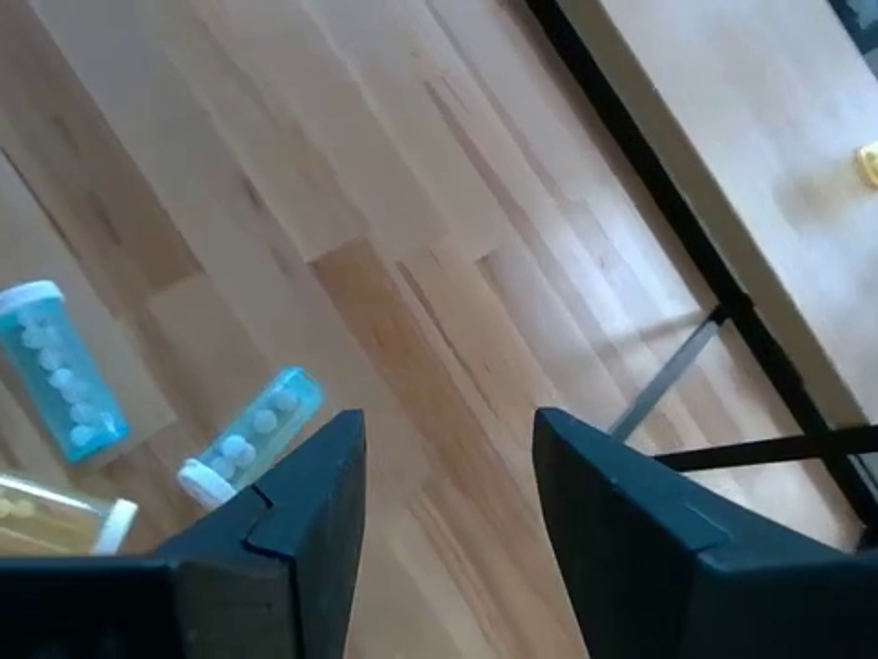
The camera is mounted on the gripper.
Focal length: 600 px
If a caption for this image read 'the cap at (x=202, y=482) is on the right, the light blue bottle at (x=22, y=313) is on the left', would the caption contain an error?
No

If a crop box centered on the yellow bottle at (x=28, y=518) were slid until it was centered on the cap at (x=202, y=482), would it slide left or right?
Right

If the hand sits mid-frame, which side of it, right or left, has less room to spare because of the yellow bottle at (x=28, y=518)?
Left

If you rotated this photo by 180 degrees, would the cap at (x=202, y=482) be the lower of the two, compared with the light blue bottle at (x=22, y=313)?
No

